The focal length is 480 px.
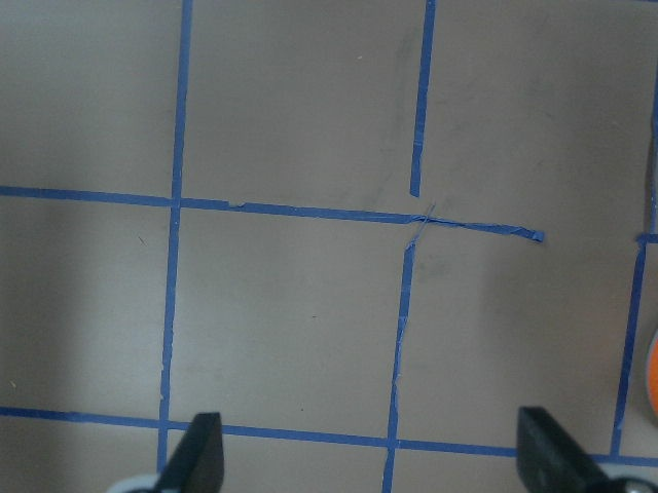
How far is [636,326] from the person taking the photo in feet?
1.627

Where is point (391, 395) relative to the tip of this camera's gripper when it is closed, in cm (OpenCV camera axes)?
(5.2, 9.9, 34.5)

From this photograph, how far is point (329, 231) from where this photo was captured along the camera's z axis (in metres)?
0.492

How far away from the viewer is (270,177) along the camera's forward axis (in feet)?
1.602

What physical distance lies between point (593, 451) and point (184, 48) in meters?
0.599

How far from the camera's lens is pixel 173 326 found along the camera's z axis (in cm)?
50.3

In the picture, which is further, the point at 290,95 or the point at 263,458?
the point at 263,458

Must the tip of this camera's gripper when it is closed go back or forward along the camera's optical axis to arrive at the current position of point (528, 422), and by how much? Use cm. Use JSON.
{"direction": "back", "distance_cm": 2.4}

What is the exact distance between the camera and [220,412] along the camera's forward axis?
1.672ft

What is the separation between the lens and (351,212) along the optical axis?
1.608 ft

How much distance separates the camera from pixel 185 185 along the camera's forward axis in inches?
19.29

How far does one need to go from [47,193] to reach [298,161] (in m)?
0.262

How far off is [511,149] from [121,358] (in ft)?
1.509

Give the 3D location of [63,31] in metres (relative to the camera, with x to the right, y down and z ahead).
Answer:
(-0.269, -0.219, 0.479)

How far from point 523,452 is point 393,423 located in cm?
38.8

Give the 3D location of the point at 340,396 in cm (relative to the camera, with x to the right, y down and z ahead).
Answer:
(1.1, 15.8, 50.6)

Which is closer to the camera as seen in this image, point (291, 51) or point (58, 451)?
point (291, 51)

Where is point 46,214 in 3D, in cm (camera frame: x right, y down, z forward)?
(-29.4, -3.5, 49.5)

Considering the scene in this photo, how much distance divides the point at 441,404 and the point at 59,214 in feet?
1.466

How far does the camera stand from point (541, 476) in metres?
0.129

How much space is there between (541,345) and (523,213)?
140mm

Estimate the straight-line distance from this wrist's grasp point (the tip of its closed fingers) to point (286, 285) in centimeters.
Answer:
34.2

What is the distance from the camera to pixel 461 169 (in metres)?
0.485

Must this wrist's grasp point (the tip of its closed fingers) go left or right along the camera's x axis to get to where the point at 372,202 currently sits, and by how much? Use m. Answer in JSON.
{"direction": "right", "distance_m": 0.031}
